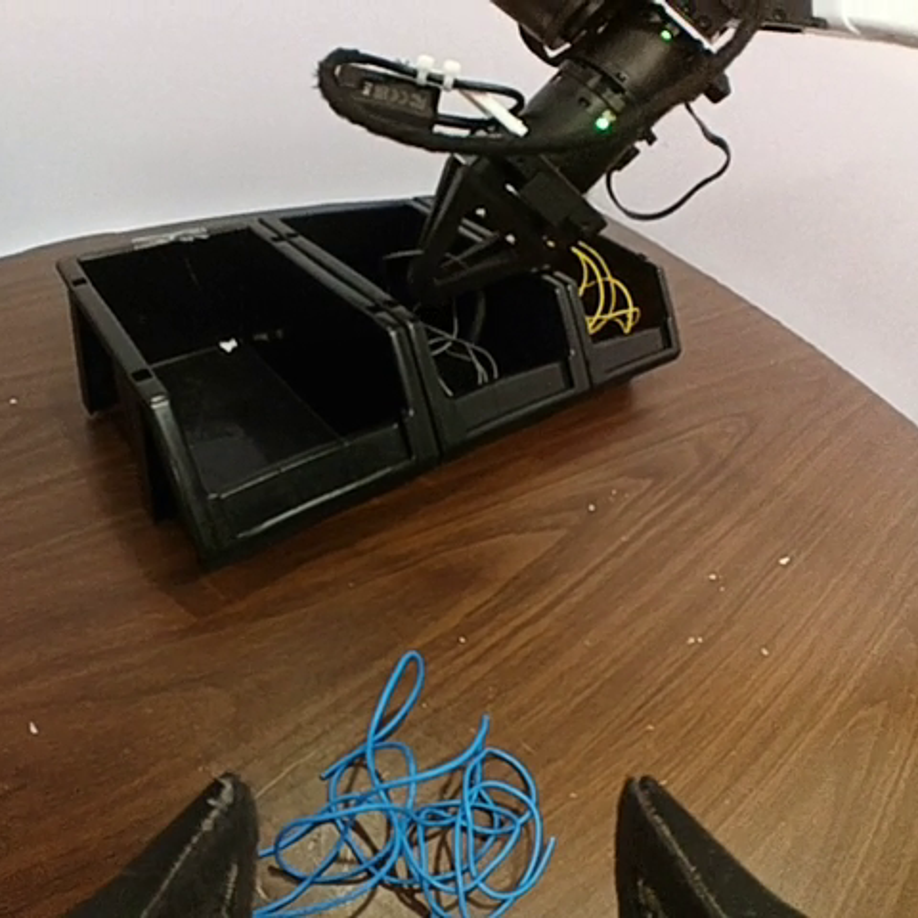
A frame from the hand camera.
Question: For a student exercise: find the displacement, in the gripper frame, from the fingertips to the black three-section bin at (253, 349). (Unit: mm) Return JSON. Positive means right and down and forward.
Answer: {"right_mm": -113, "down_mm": -3, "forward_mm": 315}

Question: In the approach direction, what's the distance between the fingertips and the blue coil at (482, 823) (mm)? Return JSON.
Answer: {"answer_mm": 73}

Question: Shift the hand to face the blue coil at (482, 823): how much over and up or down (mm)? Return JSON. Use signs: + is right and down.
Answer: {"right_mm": 17, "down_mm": 107}

